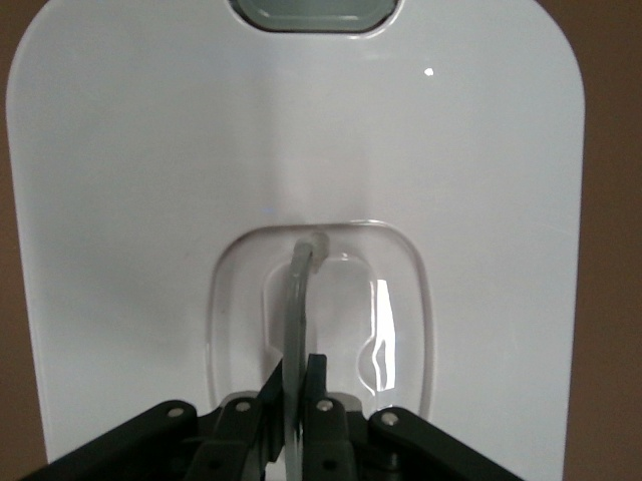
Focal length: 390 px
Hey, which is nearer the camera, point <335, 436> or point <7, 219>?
point <335, 436>

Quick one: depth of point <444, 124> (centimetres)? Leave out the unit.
16.7

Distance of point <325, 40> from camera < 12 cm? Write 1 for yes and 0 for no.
0

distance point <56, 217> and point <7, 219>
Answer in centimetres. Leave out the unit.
2.0

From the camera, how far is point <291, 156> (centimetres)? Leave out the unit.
16.8

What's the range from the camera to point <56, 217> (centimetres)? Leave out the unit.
15.9

